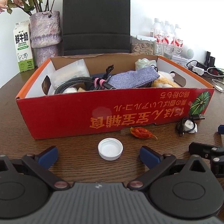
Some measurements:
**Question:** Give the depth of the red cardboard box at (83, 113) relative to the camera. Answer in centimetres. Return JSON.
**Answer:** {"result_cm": 15.5}

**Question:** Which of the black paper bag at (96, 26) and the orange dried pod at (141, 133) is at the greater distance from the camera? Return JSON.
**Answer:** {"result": "black paper bag"}

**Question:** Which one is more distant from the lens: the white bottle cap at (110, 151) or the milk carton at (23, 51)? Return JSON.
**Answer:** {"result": "milk carton"}

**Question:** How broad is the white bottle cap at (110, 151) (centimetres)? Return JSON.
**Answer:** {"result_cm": 3.1}

